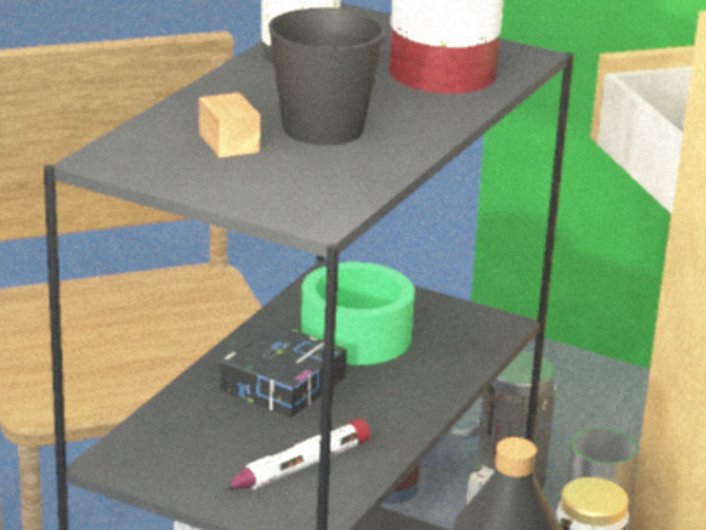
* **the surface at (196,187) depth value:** 1.33 m
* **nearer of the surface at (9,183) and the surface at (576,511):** the surface at (576,511)
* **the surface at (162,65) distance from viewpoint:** 2.84 m
